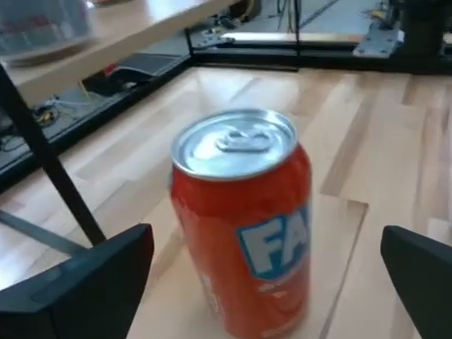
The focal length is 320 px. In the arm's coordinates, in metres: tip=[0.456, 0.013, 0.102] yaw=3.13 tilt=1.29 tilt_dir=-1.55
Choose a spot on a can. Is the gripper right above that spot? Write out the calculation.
Can: pixel (241, 224)
Going straight down, the gripper lands: below the picture
Error right in the picture: about -0.010 m
Error up in the picture: about 0.014 m
Picture right, in the arm's axes = (cos(yaw), sin(yaw)) = (cos(3.13), sin(3.13)) = (-1.000, 0.012)
Picture up, in the arm's axes = (-sin(yaw), cos(yaw)) = (-0.012, -1.000)
Move = error right * picture right + error up * picture up = -0.010 * (-1.000, 0.012) + 0.014 * (-0.012, -1.000) = (0.010, -0.014) m
New position = tip + move = (0.456, 0.013) + (0.010, -0.014) = (0.466, -0.001) m
Distance to move = sqrt(0.010^2 + (-0.014)^2) = 0.017 m
Lined up (within 0.02 m)? 0.017 < 0.02, so yes
